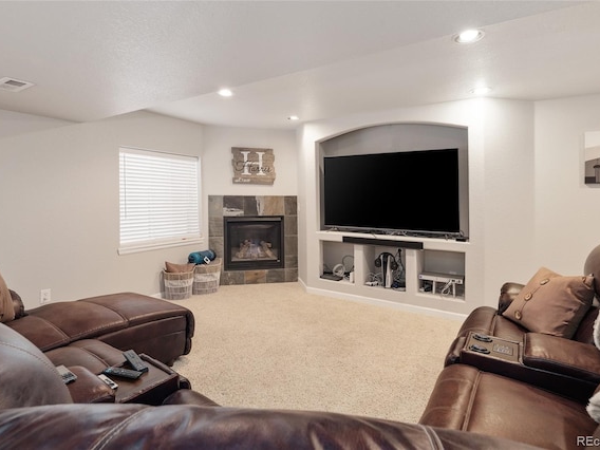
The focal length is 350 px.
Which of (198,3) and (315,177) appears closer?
(198,3)

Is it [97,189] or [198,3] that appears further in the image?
[97,189]

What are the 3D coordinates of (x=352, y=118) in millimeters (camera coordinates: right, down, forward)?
(651, -1316, 4295)

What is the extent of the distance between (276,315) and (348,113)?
8.31ft

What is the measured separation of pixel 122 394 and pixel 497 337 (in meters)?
1.86

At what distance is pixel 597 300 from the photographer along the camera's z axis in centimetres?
184

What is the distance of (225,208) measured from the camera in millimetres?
5264

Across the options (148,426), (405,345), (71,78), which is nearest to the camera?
(148,426)

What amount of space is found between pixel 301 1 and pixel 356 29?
352 mm

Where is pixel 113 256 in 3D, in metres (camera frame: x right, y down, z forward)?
(-2.16, 0.36, 4.08)

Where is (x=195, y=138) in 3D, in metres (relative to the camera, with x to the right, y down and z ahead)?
(-1.49, -1.24, 5.02)

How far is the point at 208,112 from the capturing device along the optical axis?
14.2 feet

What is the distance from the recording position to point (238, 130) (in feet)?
17.3

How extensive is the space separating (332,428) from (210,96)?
3.68 m

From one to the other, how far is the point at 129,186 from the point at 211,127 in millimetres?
1532

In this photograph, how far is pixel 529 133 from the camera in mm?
3589

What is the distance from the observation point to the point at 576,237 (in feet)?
11.6

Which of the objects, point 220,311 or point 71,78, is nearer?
point 71,78

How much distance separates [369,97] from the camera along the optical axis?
140 inches

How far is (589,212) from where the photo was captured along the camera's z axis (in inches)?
137

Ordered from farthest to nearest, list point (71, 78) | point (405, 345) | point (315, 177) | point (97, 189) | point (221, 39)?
1. point (315, 177)
2. point (97, 189)
3. point (405, 345)
4. point (71, 78)
5. point (221, 39)

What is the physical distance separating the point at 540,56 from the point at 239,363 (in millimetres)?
3205

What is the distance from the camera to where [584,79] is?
2.97 meters
